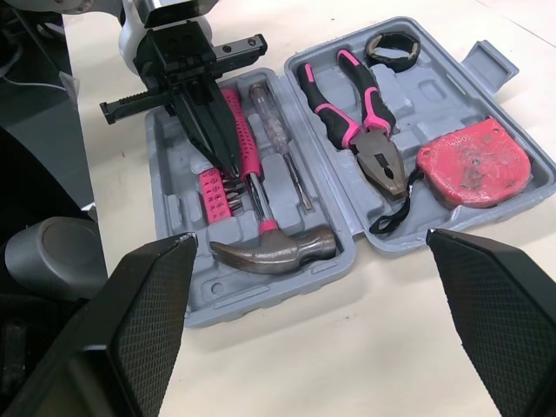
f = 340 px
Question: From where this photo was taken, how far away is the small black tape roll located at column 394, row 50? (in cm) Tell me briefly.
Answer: Its depth is about 28.5 cm.

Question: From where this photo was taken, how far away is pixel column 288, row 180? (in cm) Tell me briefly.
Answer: Its depth is about 23.4 cm.

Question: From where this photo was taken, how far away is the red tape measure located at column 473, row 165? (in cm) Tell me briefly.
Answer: Its depth is about 20.8 cm.

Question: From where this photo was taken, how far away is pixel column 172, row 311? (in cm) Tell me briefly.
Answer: Its depth is about 8.0 cm.

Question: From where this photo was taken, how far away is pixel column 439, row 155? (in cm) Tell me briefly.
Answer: Its depth is about 21.6 cm.

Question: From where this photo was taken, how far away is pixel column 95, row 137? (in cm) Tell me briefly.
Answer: Its depth is about 32.1 cm.

